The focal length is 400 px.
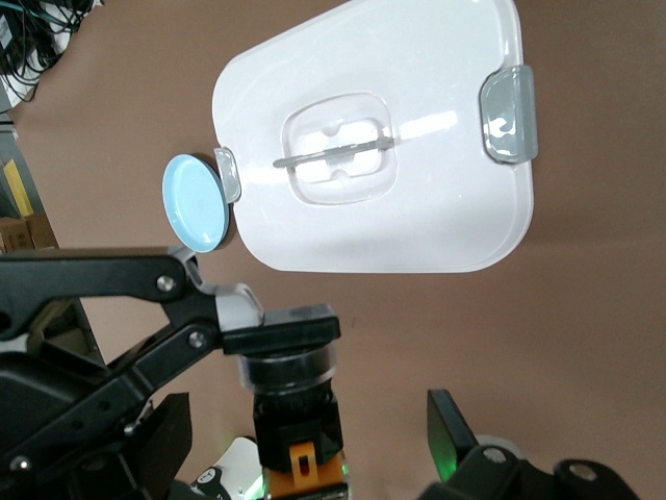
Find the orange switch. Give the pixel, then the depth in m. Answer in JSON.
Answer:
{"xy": [303, 473], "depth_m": 0.247}

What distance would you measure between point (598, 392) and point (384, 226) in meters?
0.317

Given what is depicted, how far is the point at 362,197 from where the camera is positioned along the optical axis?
387 millimetres

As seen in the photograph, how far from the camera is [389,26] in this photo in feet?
1.058

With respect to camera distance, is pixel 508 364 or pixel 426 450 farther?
pixel 426 450

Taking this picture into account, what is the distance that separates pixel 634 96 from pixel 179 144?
69.5 centimetres

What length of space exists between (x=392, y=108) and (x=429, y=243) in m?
0.120

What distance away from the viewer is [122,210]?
0.956 metres

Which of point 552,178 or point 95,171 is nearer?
point 552,178

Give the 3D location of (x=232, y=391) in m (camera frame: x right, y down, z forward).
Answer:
(-0.229, 0.310, 0.893)

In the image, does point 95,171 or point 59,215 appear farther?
point 59,215

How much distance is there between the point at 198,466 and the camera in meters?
1.107

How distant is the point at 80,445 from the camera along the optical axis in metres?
0.210

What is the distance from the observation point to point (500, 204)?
0.313 m

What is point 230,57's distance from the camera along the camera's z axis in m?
0.628

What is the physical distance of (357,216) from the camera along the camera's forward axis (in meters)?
0.396

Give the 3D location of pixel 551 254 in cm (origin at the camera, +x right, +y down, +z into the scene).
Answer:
(23.7, 0.3, 43.9)
